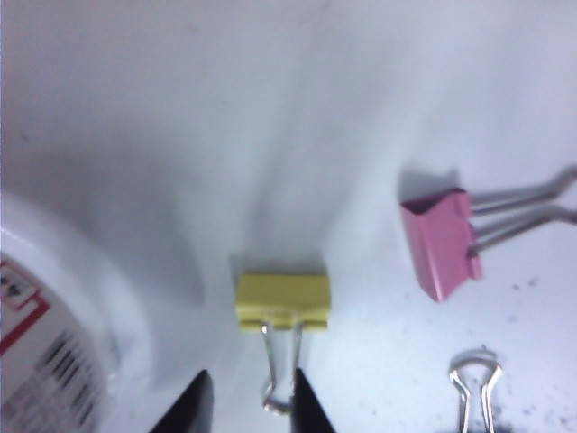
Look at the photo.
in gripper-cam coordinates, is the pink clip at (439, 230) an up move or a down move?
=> up
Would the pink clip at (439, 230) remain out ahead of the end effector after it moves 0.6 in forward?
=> yes
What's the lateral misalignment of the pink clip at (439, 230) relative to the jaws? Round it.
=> right 2 in
